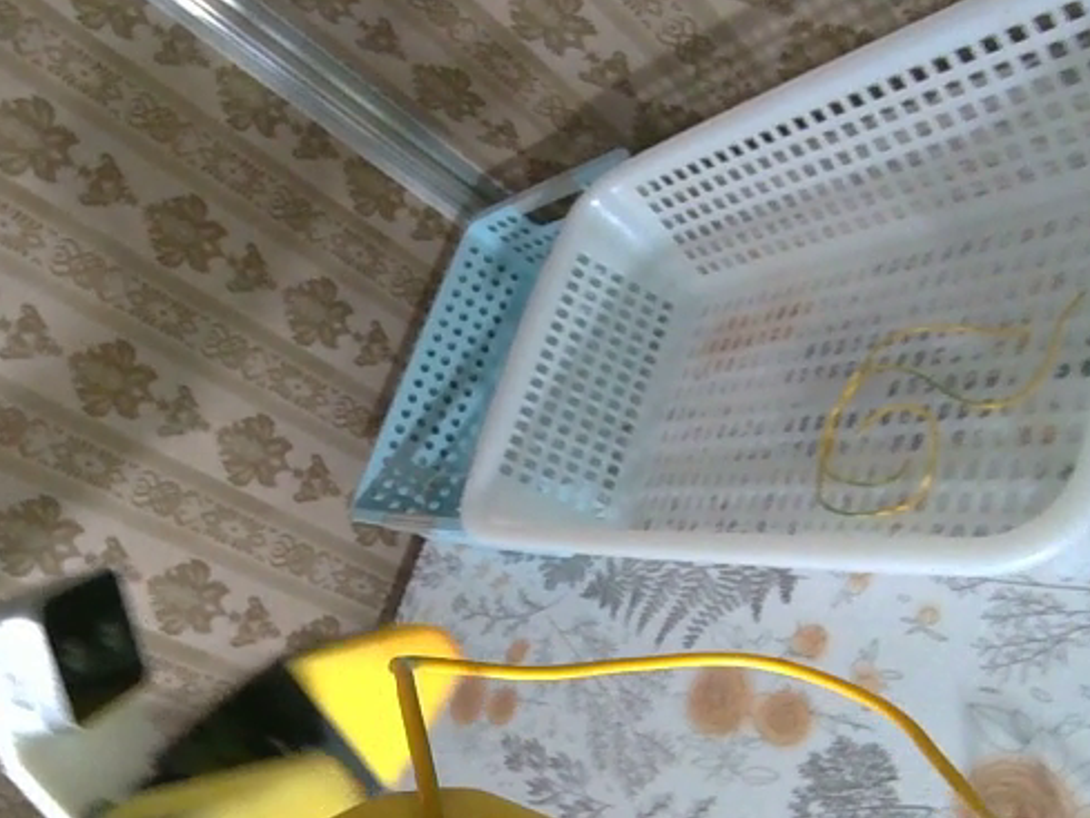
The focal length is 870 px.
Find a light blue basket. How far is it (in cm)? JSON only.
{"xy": [411, 484], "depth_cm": 75.2}
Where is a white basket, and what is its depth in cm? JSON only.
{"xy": [937, 177], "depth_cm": 44.1}
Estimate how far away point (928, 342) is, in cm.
43.8
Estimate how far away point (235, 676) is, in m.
0.77
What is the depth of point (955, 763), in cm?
35.1
